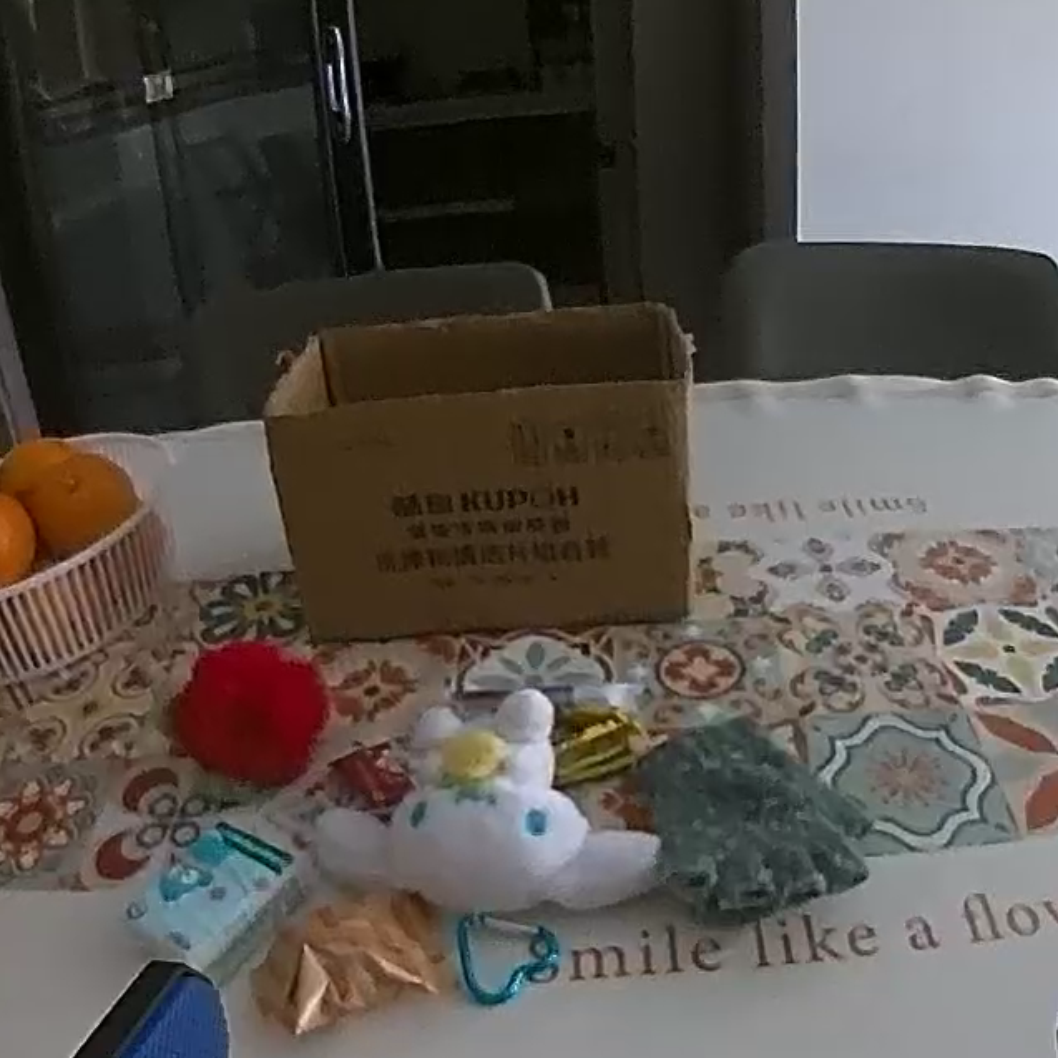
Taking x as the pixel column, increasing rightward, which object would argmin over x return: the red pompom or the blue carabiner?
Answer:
The red pompom
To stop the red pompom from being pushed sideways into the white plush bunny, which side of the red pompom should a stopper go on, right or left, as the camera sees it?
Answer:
Right
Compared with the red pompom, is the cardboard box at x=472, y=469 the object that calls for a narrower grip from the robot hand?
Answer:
No
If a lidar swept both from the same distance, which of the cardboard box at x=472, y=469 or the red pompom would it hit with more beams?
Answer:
The cardboard box
